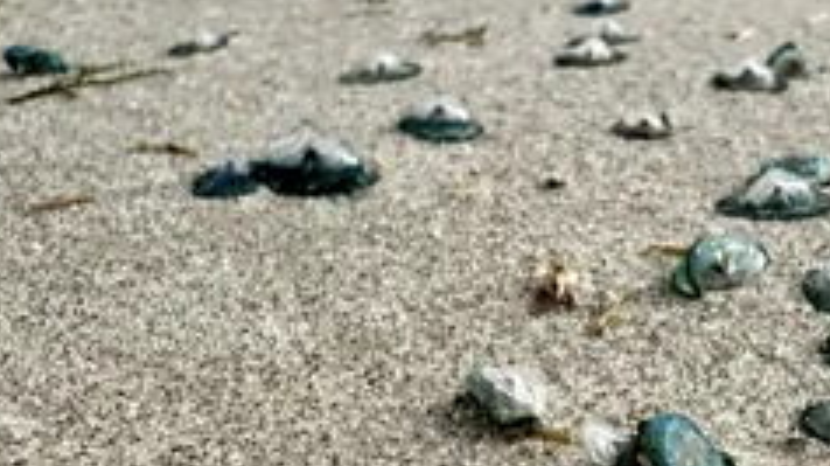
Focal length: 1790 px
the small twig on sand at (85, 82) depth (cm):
100
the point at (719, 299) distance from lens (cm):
70
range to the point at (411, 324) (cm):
69
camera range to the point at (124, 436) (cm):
61
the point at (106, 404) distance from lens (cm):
63
